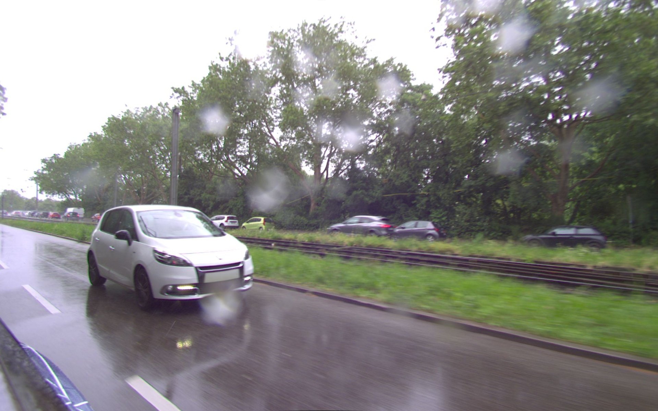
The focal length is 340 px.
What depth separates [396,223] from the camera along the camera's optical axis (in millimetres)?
19146

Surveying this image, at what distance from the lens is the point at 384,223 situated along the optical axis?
63.8ft

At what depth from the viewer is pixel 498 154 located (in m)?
29.3

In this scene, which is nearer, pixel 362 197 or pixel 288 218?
pixel 362 197

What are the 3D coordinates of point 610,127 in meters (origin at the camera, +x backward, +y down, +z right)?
(-24.41, -5.34, 20.47)

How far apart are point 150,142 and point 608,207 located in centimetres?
5480

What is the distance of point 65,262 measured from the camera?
10.0 m

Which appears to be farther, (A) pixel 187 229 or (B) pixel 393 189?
(B) pixel 393 189

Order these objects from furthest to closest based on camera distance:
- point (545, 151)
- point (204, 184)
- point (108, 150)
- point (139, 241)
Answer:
point (108, 150) > point (204, 184) > point (545, 151) > point (139, 241)

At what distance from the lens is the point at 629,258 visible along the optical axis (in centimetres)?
1035

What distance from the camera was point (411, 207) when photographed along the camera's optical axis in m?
30.6

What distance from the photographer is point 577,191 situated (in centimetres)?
2686

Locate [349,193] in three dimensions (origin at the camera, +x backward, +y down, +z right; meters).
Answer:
(-31.92, -0.99, 2.39)

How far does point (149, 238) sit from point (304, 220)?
103 ft

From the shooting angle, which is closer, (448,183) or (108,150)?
(448,183)

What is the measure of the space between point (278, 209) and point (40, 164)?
71.1 meters

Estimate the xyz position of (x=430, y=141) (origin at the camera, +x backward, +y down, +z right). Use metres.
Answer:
(-28.63, -5.11, 8.91)

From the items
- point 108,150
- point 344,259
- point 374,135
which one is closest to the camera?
point 344,259

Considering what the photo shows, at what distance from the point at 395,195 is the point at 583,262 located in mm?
19204

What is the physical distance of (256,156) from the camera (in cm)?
4976

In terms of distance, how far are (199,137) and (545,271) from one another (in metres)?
34.3

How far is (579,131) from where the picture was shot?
2551 centimetres

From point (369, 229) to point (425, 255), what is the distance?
23.4 ft
